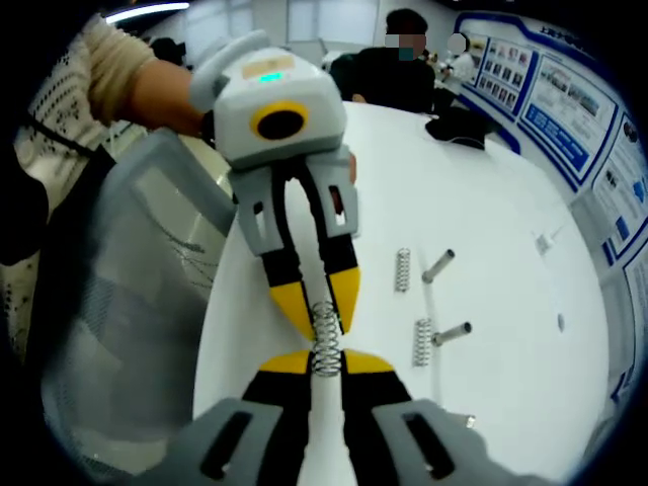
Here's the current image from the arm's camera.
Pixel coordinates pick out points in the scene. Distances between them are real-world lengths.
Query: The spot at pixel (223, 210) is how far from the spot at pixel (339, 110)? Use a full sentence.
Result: From the spot at pixel (339, 110) to the spot at pixel (223, 210) it is 228 mm.
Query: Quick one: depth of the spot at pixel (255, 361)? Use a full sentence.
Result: The camera sees the spot at pixel (255, 361) at a depth of 178 mm.
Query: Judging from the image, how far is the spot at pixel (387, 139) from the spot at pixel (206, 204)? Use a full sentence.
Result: Going straight from the spot at pixel (387, 139) to the spot at pixel (206, 204) covers 393 mm.
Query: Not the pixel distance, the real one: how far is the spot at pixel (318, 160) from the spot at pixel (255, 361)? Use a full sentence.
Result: The distance of the spot at pixel (318, 160) from the spot at pixel (255, 361) is about 185 mm.
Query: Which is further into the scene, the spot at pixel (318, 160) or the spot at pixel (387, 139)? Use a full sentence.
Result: Between the spot at pixel (318, 160) and the spot at pixel (387, 139), the one lying at greater depth is the spot at pixel (387, 139).
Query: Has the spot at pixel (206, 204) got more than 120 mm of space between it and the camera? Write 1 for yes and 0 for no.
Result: 1
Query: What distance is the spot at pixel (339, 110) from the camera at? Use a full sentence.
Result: The camera sees the spot at pixel (339, 110) at a depth of 92 mm.
